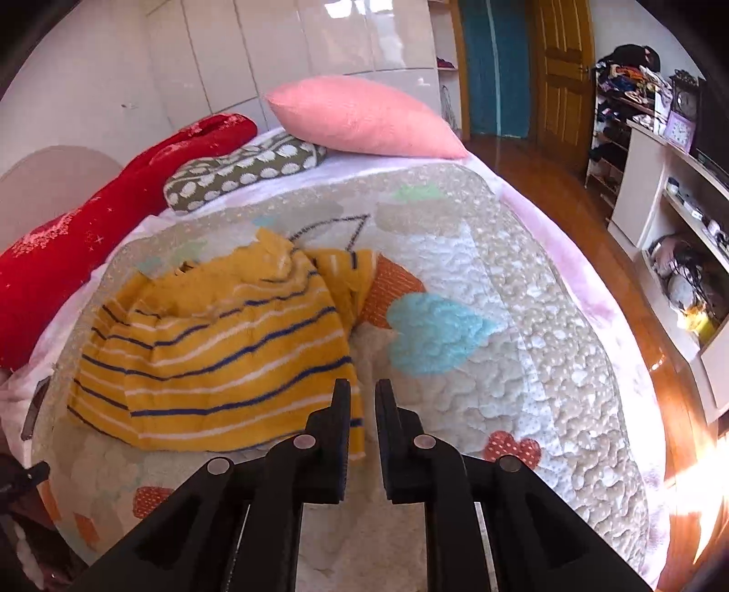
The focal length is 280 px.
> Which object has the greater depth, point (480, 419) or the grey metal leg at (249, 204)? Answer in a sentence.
I can't answer that: there isn't a grey metal leg in the photo.
